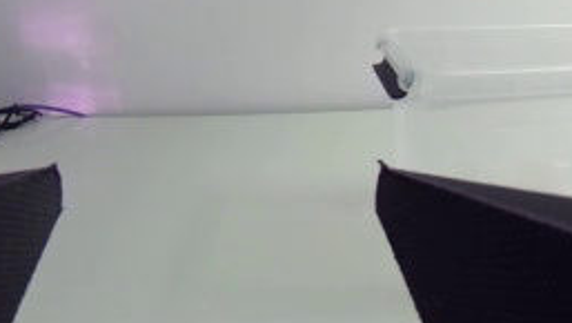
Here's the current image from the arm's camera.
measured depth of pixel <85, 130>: 0.733 m
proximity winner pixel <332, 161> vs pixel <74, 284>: Pixel <74, 284>
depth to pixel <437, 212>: 0.090 m
